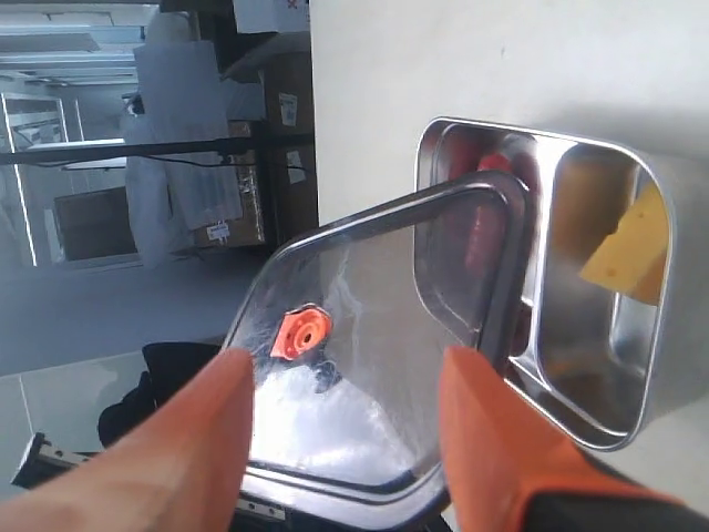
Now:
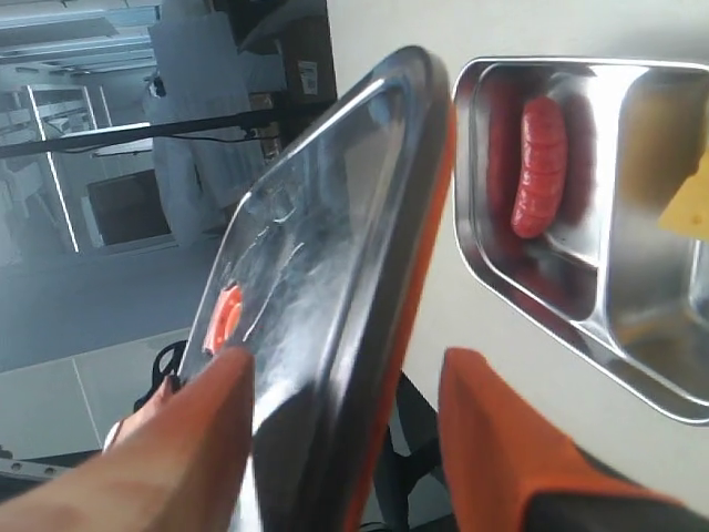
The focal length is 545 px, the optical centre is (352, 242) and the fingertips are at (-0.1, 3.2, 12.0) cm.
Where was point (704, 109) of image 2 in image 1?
[626, 177]
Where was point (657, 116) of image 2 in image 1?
[585, 183]
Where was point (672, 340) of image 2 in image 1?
[594, 377]
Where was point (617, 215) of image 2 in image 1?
[549, 264]
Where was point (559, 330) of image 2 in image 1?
[498, 365]
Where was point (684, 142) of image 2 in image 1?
[607, 205]
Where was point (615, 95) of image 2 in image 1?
[551, 162]
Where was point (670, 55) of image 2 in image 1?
[594, 135]
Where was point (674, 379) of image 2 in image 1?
[590, 412]
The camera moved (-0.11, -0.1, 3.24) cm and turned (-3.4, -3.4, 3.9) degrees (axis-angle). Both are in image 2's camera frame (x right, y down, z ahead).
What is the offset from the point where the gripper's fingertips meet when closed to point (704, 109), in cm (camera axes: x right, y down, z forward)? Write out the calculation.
Match in image 1: (626, 177)
Lens distortion: small
Corrected for the turn = (626, 177) rotated by (3.4, 3.4, -3.9) degrees = (664, 121)
Shift in x = 664 − 704 = -40 px
Pixels from centre = 664 − 352 = 312 px
Depth = (focal length × move right − pixels from centre × move ahead) / shift = (545 × (-0.11) − 312 × 3.24) / (-40) = (-59.95 − 1010.88) / (-40) = -1070.83 / (-40) = 26.8 cm
Right of the camera ≈ 17.1 cm
Down from the camera ≈ -6.5 cm
Offset = (right, down, depth) − fingertips = (17.1, -6.5, 26.8) − (-0.1, 3.2, 12.0) = (17.2, -9.7, 14.8) cm
Between the fingers? no
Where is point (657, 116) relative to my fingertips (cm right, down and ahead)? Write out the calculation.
Match in image 1: (585, 183)
Lens distortion: small
Corrected for the turn = (585, 183) rotated by (3.4, 3.4, -3.9) degrees = (621, 130)
Shift in x = 621 − 657 = -36 px
Pixels from centre = 621 − 352 = 269 px
Depth = (focal length × move right − pixels from centre × move ahead) / shift = (545 × (-0.11) − 269 × 3.24) / (-36) = (-59.95 − 871.56) / (-36) = -931.51 / (-36) = 25.9 cm
Right of the camera ≈ 14.3 cm
Down from the camera ≈ -5.9 cm
Offset = (right, down, depth) − fingertips = (14.3, -5.9, 25.9) − (-0.1, 3.2, 12.0) = (14.4, -9.1, 13.9) cm
Between the fingers? no
